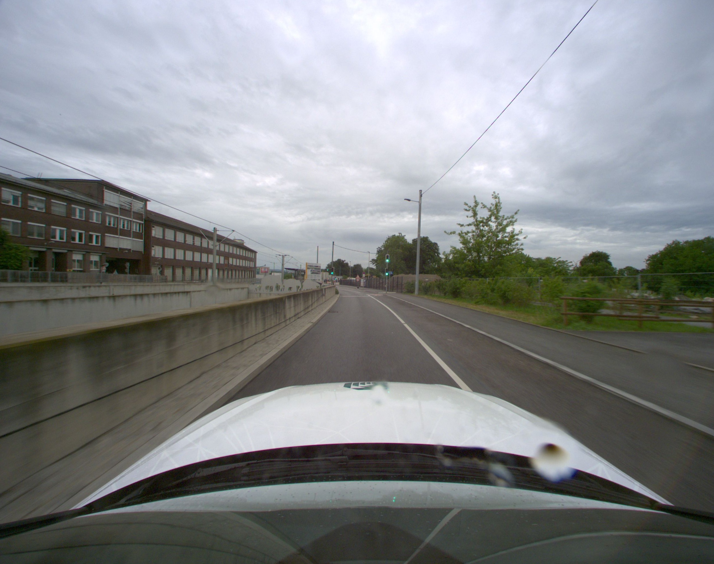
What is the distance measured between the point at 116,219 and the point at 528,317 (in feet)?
223

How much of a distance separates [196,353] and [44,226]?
56.1 m

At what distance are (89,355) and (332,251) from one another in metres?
32.0

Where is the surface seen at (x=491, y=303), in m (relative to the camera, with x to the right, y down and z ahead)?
(8.16, 1.44, 16.89)

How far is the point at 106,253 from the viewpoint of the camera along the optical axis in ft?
161

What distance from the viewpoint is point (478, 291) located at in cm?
1926

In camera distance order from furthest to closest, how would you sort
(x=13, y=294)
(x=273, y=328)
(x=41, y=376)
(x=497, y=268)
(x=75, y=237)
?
(x=75, y=237) → (x=497, y=268) → (x=13, y=294) → (x=273, y=328) → (x=41, y=376)

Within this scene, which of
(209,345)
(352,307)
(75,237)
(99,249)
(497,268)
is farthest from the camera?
(99,249)

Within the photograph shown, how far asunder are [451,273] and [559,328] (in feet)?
86.4

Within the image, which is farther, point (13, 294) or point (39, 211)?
point (39, 211)

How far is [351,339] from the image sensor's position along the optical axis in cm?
705

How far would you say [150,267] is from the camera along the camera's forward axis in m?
59.0

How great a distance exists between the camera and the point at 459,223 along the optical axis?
110 feet

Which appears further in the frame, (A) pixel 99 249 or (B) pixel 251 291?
(A) pixel 99 249

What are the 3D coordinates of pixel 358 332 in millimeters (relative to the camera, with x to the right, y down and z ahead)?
(-106, 1542, 7959)

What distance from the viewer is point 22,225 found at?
118 ft

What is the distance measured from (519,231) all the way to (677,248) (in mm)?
79682

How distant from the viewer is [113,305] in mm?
12727

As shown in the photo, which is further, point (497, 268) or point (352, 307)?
point (497, 268)

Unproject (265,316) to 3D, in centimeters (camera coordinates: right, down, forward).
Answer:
(-236, 88, 652)

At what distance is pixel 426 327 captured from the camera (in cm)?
874

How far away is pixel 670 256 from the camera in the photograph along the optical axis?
75157 mm

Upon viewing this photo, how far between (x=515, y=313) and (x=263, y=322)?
10.9 meters
